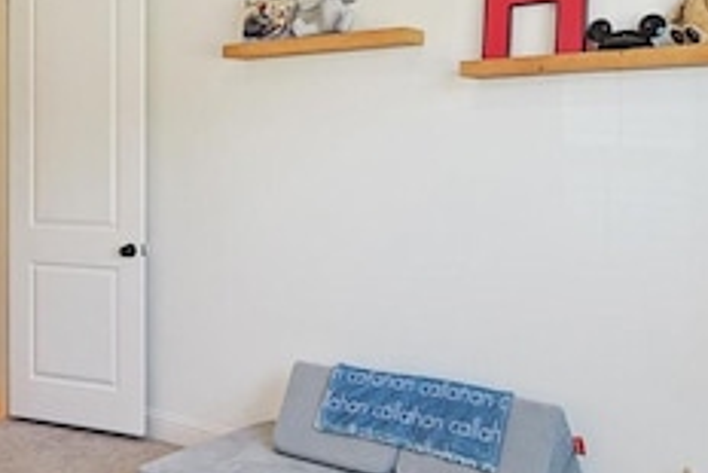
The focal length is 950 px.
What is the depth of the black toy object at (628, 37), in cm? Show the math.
Edge pixels: (584, 36), (668, 29)
Real size ≈ 25.5 cm
Size in the image = √((668 − 584)² + (36 − 29)²) = 84 px
Distance from the camera = focal length × real size / size in the image = 950 × 25.5 / 84 = 288.4 cm
